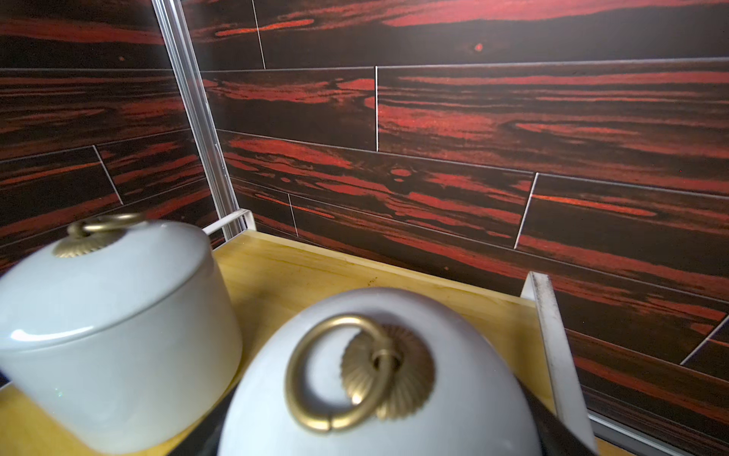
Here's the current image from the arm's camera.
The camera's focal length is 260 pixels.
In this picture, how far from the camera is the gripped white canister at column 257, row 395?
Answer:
The range from the camera to the gripped white canister at column 257, row 395 is 6.1 centimeters.
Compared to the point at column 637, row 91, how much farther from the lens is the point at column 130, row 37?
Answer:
Along the optical axis, the point at column 130, row 37 lies beyond the point at column 637, row 91 by 22.0 centimeters.
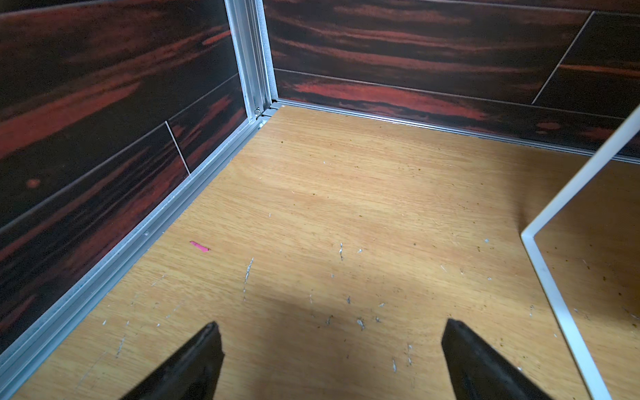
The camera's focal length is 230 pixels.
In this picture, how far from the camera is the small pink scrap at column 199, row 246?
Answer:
The range from the camera to the small pink scrap at column 199, row 246 is 23.1 centimeters.
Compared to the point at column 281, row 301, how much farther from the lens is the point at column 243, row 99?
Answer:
Along the optical axis, the point at column 243, row 99 lies beyond the point at column 281, row 301 by 21.4 centimeters.
